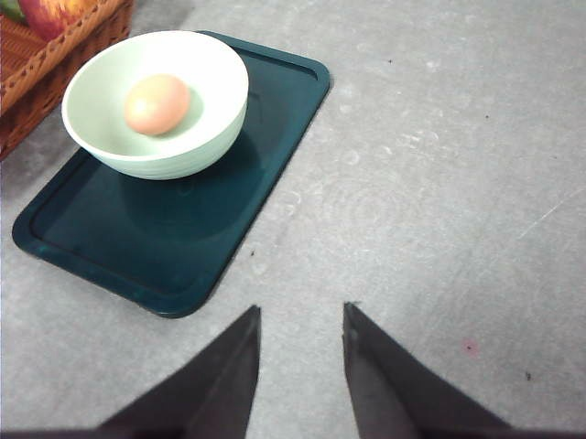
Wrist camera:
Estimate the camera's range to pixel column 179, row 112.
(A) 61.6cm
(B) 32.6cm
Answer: (B)
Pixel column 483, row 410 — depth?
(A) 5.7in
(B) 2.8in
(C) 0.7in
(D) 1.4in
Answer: (B)
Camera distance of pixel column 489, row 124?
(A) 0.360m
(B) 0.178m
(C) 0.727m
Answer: (A)
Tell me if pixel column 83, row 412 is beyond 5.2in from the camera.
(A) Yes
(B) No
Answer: (A)
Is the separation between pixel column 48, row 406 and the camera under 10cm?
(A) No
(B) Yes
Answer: (A)
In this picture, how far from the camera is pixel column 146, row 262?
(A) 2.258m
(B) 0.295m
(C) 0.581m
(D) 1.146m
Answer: (B)
